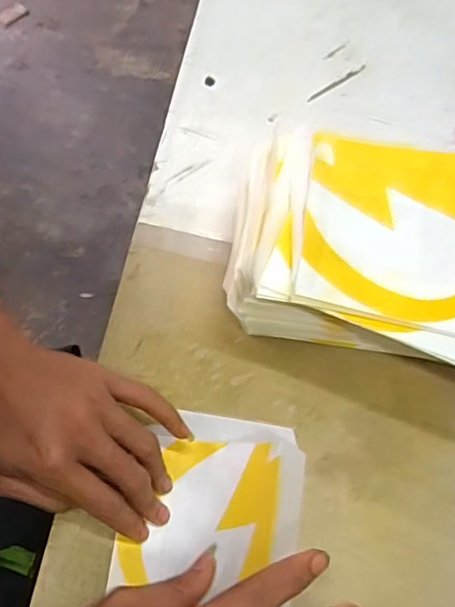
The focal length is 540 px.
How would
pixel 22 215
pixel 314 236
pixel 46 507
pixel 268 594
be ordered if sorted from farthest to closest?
pixel 22 215 > pixel 314 236 > pixel 46 507 > pixel 268 594

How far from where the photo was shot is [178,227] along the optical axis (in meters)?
0.424

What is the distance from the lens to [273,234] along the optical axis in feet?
1.112

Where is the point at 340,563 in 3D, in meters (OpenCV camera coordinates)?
(0.069, 0.168, 0.340)

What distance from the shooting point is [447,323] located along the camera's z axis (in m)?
0.325

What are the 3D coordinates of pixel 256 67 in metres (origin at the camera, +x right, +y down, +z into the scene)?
(0.019, -0.193, 0.489)

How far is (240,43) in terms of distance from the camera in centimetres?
50.2

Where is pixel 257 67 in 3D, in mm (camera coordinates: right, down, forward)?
(20, -193, 489)

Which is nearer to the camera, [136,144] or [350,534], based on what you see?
[350,534]

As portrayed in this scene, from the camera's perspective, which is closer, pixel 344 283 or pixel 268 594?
pixel 268 594

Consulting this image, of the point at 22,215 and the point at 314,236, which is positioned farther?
the point at 22,215

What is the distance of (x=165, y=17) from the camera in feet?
4.747

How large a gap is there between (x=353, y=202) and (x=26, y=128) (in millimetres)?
1144

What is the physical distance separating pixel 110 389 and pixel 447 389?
236 millimetres

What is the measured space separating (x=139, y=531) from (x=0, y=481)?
9.0 centimetres

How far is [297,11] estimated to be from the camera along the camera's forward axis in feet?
1.695

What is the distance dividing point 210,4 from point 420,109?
8.28 inches

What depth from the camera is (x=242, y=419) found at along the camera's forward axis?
1.196 ft

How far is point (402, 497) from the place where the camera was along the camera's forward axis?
36.3 cm

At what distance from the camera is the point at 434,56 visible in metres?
0.514

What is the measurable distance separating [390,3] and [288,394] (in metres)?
0.362

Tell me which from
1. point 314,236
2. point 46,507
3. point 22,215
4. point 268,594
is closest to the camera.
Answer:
point 268,594

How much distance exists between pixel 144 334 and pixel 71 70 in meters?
1.203
